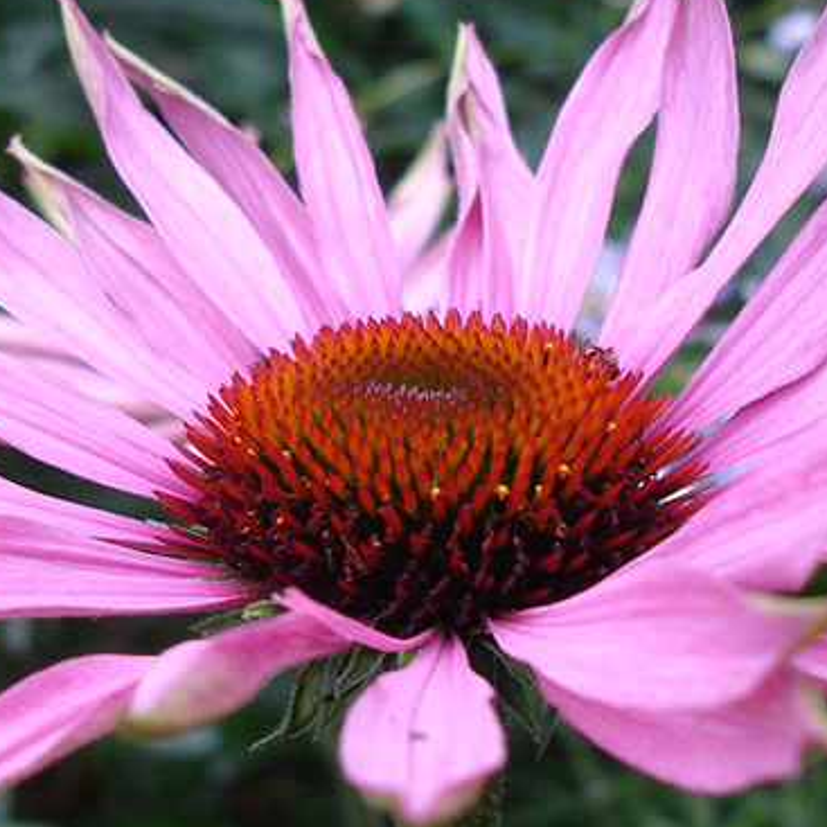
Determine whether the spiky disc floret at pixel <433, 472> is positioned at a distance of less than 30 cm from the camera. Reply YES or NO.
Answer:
YES
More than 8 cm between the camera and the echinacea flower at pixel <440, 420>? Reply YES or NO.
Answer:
YES
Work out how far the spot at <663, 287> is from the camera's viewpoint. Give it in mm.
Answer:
approximately 149 mm
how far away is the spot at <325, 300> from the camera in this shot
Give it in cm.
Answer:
approximately 16.0 cm
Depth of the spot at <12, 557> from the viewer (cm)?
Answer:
approximately 12.9 cm
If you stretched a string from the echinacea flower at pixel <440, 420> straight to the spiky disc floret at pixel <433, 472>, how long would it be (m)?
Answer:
approximately 0.004 m
